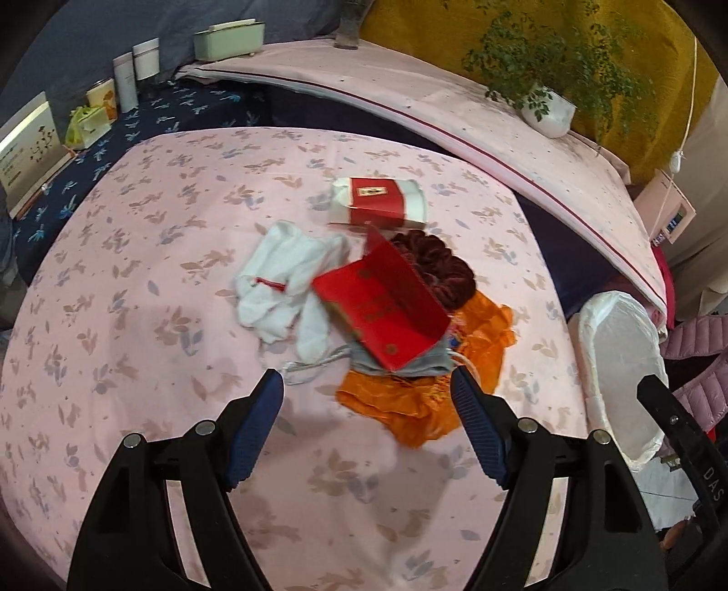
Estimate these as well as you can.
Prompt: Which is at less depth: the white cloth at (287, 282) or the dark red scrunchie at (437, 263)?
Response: the white cloth

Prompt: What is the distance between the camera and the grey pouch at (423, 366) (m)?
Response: 0.177 meters

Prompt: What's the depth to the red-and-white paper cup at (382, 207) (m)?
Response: 0.236 meters

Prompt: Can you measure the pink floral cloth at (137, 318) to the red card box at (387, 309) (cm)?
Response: 20.9 centimeters

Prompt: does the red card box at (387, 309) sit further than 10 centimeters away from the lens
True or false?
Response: true

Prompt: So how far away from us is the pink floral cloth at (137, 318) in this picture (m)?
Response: 0.179 meters

